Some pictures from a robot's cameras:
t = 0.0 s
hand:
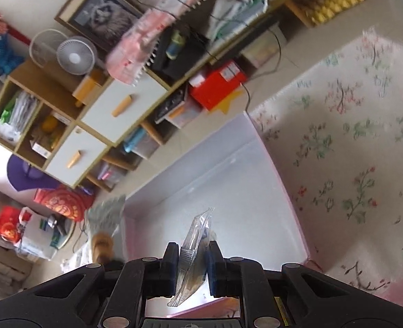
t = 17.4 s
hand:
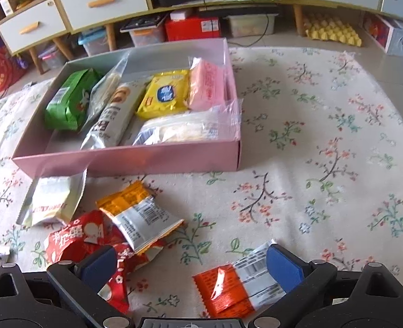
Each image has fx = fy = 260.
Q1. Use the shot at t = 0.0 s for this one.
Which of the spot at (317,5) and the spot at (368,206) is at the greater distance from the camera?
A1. Farther: the spot at (317,5)

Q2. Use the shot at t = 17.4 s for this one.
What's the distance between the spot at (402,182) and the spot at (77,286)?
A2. They're about 29.6 cm apart.

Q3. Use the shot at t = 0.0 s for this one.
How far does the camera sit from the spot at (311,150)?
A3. 25.1 cm from the camera.

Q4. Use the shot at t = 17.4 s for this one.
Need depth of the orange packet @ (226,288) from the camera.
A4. Around 17.5 cm.

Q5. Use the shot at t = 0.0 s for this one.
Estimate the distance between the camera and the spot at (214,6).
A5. That's 86.2 cm.

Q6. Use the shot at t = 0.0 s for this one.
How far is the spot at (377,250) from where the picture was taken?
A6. Approximately 15.6 cm.

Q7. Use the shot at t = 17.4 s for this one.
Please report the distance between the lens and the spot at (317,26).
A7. It's about 100.2 cm away.

